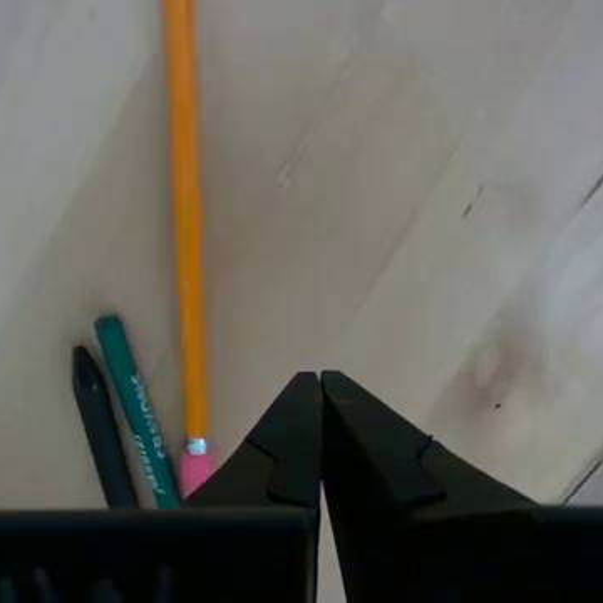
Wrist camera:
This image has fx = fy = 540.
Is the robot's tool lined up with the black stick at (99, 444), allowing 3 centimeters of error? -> No
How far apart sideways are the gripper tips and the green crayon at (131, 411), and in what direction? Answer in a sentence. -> The lateral move that lines the hand up with the green crayon at (131, 411) is 5.3 centimeters left.
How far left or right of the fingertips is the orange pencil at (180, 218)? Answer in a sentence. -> I need to move sideways to line up with the orange pencil at (180, 218), and the move is 3.5 centimeters left.
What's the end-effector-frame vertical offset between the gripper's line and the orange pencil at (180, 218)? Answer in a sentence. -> In the gripper frame, the vertical correction needed to align with the orange pencil at (180, 218) is 2.5 centimeters up.
